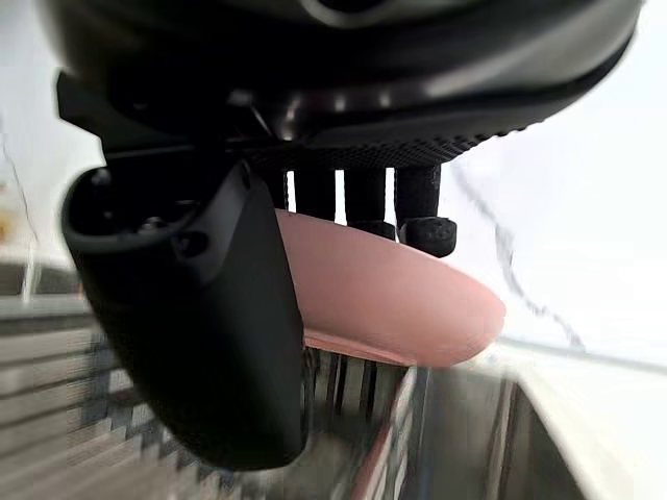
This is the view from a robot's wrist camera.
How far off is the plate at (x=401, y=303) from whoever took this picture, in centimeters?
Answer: 8.8 centimeters
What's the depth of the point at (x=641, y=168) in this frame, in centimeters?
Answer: 34.0 centimeters
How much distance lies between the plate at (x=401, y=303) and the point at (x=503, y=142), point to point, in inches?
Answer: 15.1 inches
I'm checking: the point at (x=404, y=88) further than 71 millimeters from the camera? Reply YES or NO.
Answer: NO
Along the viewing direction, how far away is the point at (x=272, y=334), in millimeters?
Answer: 60 millimeters
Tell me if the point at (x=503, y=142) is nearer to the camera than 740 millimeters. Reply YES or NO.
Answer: YES
